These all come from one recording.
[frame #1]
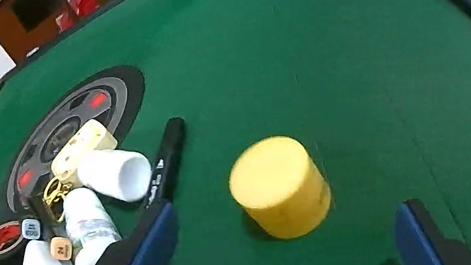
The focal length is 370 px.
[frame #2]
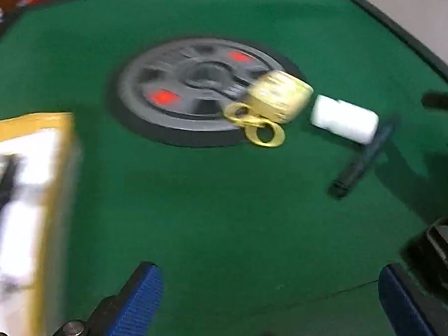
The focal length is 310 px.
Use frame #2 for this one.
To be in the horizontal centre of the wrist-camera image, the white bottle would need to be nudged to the left.
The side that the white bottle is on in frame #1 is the left.
